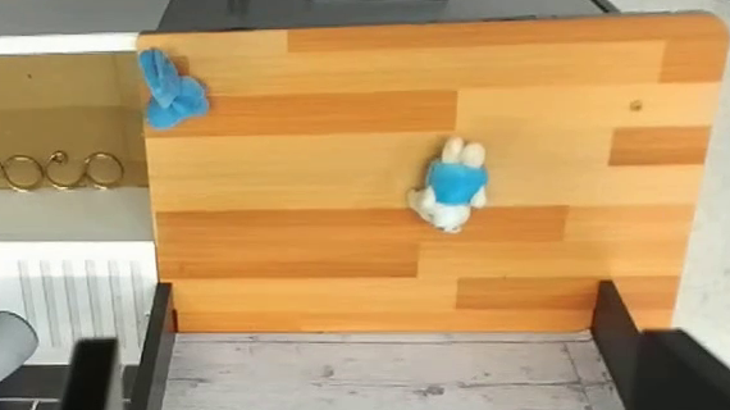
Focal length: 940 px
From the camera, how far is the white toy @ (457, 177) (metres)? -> 0.671 m
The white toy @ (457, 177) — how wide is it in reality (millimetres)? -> 52 mm
